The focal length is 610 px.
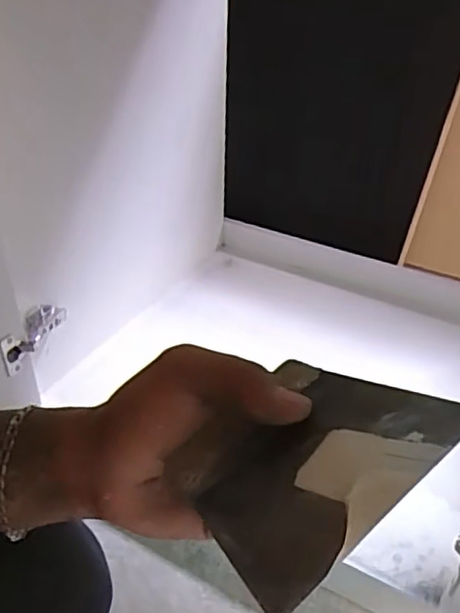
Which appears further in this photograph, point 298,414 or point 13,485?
point 13,485

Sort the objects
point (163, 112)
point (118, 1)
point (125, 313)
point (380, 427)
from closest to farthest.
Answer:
point (380, 427)
point (118, 1)
point (163, 112)
point (125, 313)

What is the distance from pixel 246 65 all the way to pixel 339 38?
255mm

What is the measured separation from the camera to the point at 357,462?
234 millimetres

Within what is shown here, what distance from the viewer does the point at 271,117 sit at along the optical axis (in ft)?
5.321

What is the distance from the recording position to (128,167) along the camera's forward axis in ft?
4.782

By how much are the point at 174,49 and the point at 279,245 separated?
42.7cm

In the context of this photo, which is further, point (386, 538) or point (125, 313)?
point (125, 313)

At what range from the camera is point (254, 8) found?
1.375 meters

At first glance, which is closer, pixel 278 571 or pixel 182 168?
pixel 278 571

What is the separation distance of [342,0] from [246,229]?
0.449 m

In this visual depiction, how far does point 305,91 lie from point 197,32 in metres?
0.345

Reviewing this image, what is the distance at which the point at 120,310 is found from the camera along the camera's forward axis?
1574 mm

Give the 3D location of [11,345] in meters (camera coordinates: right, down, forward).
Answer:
(-0.290, 0.055, 0.798)

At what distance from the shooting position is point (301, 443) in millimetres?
254

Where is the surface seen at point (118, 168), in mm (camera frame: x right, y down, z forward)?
(-259, -310, 1457)

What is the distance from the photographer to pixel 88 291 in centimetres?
159.2

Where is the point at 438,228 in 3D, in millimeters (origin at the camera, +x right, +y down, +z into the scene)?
(530, -189, 1614)

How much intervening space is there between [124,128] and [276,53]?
1.222 ft

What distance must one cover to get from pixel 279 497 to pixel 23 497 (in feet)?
0.477

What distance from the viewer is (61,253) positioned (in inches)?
62.01

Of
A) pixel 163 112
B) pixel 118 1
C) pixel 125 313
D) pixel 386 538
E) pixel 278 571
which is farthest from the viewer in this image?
pixel 125 313

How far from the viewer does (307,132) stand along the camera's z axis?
1.561 m
